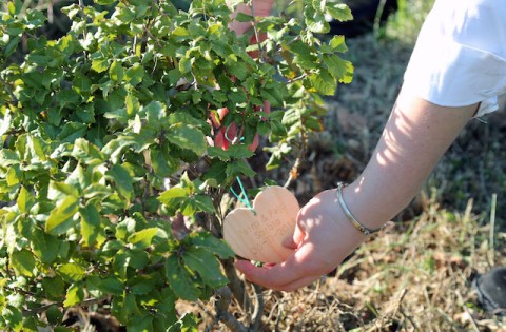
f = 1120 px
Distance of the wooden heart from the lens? approximately 123.5 centimetres
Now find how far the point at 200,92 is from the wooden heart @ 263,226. approximately 16.7 centimetres
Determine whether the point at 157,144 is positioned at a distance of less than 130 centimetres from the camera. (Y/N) Y
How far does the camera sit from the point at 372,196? approximately 119.0 centimetres
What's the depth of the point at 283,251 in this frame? approximately 126.8 centimetres
